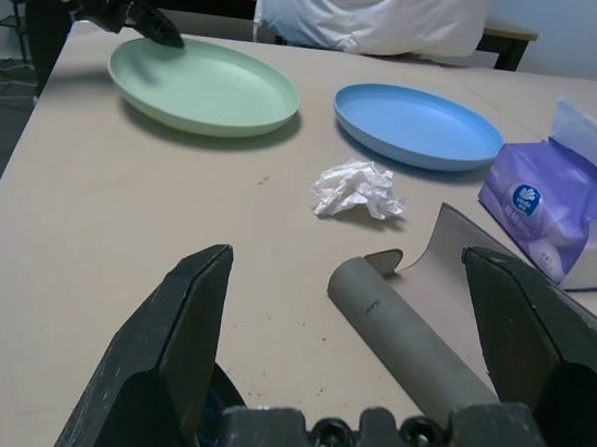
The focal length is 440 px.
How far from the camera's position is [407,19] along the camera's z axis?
2.361ft

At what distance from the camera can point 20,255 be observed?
0.240m

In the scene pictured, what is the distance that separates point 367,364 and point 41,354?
0.520ft

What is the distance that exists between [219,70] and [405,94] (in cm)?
23.3

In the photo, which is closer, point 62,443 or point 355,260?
point 62,443

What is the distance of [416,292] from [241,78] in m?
0.359

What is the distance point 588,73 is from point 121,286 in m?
1.654

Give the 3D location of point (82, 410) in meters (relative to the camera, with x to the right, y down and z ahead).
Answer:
(-0.034, 0.030, 0.068)

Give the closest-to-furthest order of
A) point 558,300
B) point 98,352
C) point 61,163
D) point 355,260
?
1. point 558,300
2. point 98,352
3. point 355,260
4. point 61,163

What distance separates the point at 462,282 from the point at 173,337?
23.3 centimetres

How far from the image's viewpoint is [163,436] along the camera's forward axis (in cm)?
8.2

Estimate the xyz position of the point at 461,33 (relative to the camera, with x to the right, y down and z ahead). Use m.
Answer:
(0.287, -0.335, 0.753)

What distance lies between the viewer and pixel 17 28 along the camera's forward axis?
182.9 centimetres

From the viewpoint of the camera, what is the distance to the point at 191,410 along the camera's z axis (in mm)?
89

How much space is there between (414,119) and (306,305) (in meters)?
0.330

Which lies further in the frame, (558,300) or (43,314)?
(43,314)

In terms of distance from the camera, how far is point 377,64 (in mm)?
696

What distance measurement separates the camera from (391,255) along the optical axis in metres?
0.268

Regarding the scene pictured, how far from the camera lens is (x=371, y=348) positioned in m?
0.233

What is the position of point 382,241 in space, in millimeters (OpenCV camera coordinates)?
(62, 13, 317)

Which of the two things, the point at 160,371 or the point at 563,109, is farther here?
the point at 563,109

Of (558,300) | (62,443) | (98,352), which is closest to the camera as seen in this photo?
(62,443)

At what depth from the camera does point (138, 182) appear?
0.315 metres
